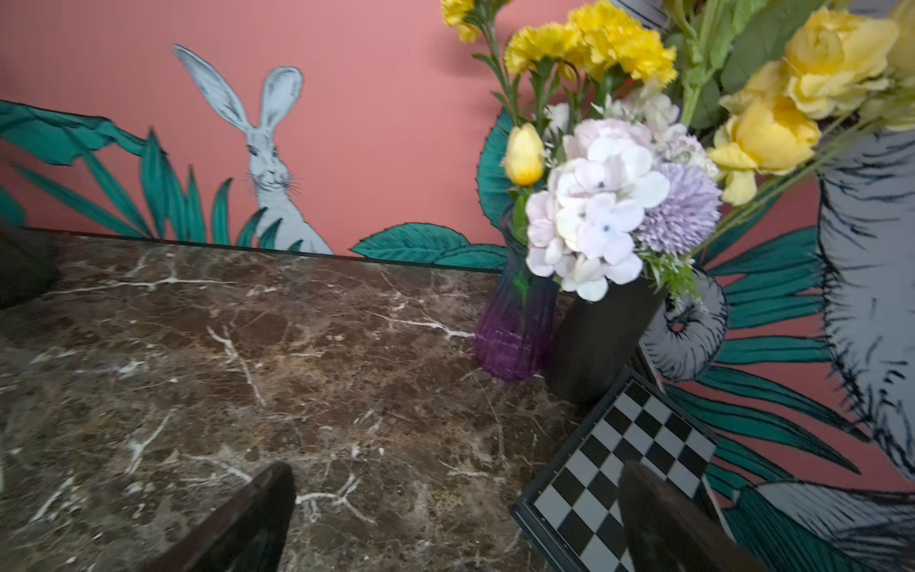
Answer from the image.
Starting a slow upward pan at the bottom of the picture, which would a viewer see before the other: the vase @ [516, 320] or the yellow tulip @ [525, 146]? the vase
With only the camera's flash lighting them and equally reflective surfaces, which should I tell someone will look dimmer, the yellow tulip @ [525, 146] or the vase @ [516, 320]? the vase
